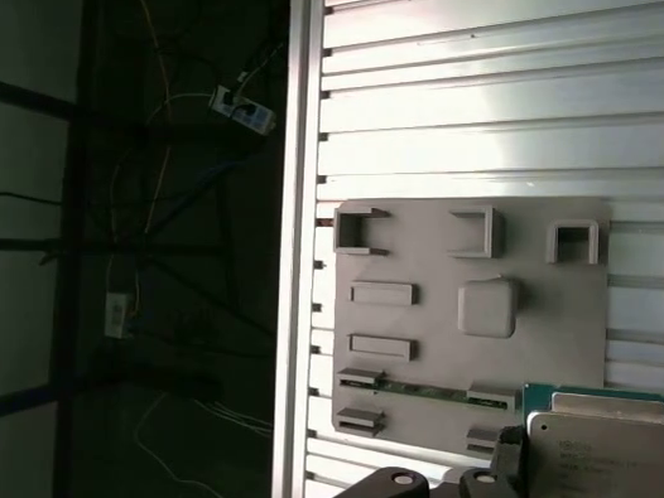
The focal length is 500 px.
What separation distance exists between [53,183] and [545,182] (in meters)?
1.594

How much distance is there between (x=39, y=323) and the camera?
1537 mm

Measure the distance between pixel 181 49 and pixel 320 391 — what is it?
4.369 feet

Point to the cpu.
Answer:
(614, 468)

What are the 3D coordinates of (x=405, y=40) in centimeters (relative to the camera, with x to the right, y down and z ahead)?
(5.2, -14.8, 35.6)

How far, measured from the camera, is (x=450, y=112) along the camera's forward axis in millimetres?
343

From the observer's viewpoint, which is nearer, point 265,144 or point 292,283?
point 292,283

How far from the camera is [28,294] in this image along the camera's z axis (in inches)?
58.95

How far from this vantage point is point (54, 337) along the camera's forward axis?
1.570 metres

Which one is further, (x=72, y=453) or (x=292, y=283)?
(x=72, y=453)

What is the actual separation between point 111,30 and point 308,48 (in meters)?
1.427

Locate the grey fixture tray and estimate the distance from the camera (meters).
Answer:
[437, 249], 0.338 meters

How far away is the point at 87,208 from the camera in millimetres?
1541

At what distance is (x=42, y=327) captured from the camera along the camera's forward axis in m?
1.541

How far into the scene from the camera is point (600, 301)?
0.986 ft

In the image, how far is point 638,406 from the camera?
155 mm

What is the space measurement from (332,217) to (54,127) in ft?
4.898

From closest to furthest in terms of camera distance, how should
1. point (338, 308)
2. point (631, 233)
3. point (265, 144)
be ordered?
point (631, 233) < point (338, 308) < point (265, 144)

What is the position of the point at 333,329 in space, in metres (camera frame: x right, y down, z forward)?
(0.001, 0.058, 0.361)
